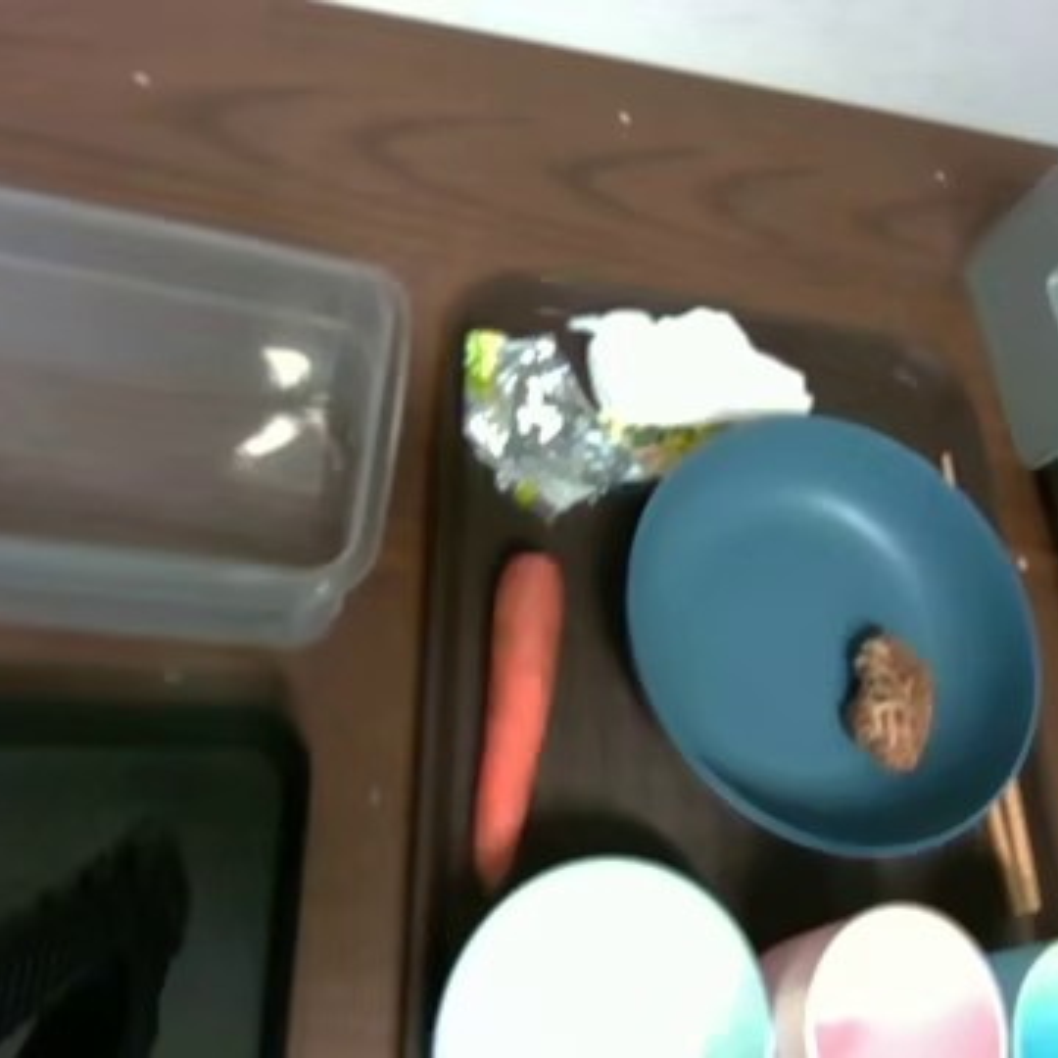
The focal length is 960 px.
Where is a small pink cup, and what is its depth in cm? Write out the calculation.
Pixel: (880, 983)
Edge pixels: (768, 981), (994, 981)
Span in the image = 994 - 768 = 226 px
Real span ≈ 8.0 cm
Depth = focal length * real span / span in the image = 960 * 8.0 / 226 = 34.0 cm
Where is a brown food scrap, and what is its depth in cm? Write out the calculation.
Pixel: (891, 706)
Edge pixels: (887, 768), (896, 639)
Span in the image = sqrt((896 - 887)^2 + (768 - 639)^2) = 129 px
Real span ≈ 6.0 cm
Depth = focal length * real span / span in the image = 960 * 6.0 / 129 = 44.7 cm
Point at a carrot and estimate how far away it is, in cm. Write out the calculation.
Pixel: (527, 606)
Edge pixels: (504, 872), (533, 554)
Span in the image = sqrt((533 - 504)^2 + (872 - 554)^2) = 319 px
Real span ≈ 12.9 cm
Depth = focal length * real span / span in the image = 960 * 12.9 / 319 = 38.8 cm
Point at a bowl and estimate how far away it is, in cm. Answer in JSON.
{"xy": [815, 545], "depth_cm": 48.6}
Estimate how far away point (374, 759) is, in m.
0.38
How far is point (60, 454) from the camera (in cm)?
39.2
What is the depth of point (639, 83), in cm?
59.7
